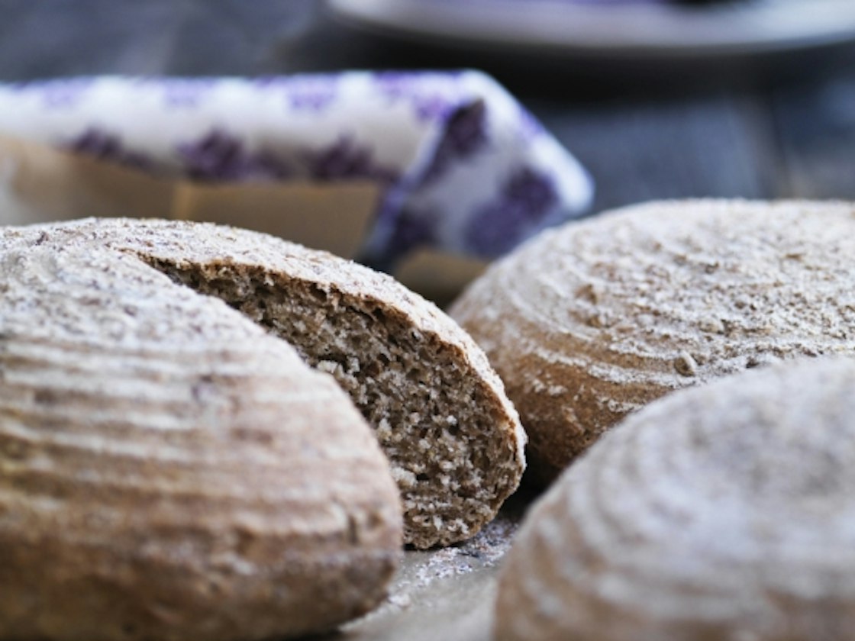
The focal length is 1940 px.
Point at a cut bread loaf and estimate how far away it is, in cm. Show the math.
Position in the image: (361, 353)
Opposite edges: (3, 231), (521, 475)
Apparent span = √((521 - 3)² + (475 - 231)²) = 573 px
True span ≈ 14.5 cm
Distance = focal length × true span / apparent span = 1940 × 14.5 / 573 = 49.1 cm
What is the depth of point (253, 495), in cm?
42.4
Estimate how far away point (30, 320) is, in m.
0.440
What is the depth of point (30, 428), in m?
0.424
